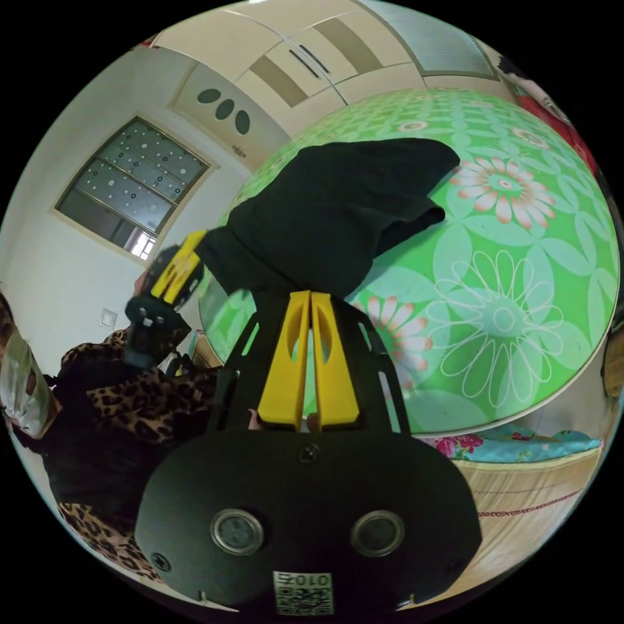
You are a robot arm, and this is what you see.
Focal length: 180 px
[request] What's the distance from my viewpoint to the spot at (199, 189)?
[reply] Around 160.5 cm
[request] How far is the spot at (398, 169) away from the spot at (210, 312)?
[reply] Around 40.5 cm
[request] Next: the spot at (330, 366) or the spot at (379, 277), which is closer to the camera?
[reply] The spot at (330, 366)
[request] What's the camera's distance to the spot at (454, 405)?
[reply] Around 9.0 cm
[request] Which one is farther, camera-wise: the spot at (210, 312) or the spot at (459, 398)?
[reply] The spot at (210, 312)
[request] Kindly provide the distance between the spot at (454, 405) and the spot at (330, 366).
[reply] Around 9.7 cm
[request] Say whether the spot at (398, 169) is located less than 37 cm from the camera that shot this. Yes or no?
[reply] Yes
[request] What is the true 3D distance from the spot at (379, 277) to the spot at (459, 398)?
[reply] Around 11.9 cm
